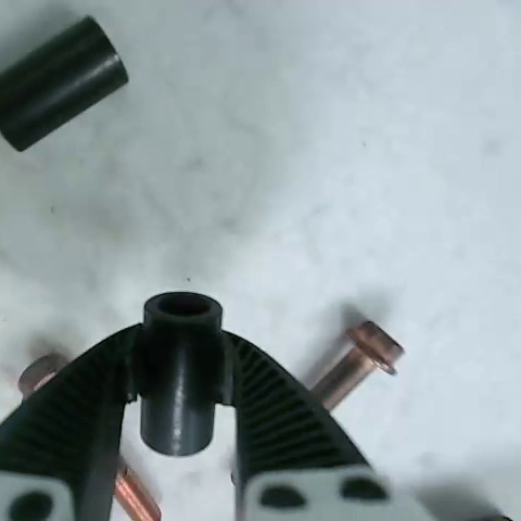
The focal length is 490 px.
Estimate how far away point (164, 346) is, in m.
0.109
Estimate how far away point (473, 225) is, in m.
0.153
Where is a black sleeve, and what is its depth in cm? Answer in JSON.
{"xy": [181, 375], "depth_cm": 11.0}
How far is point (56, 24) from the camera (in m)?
0.115
